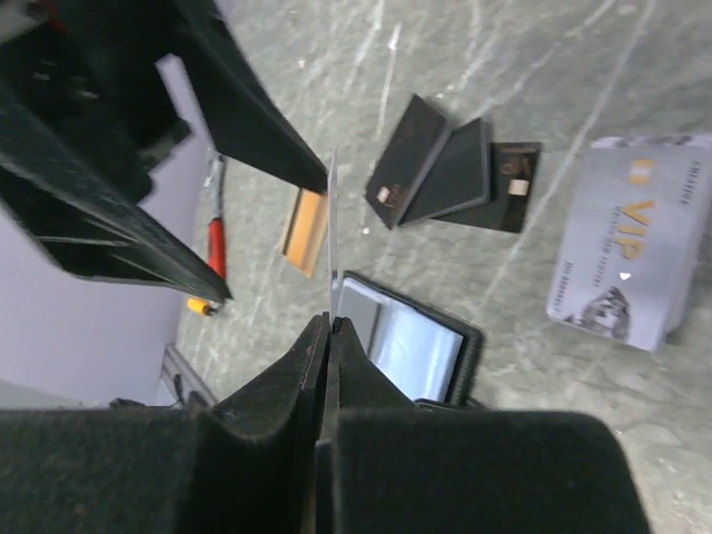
Q: how far is it the point at column 573, row 184 to the point at column 141, row 65
Report lengths in m. Roughly is fine. Number only.
A: 0.22
Q: how far is it the point at column 50, row 111 to the point at column 263, row 502
Report lengths in m. Roughly is fine. Number only.
A: 0.20
Q: how far is it the point at column 377, row 355 to the point at column 577, row 97
Report lengths in m. Roughly is fine. Number only.
A: 0.21
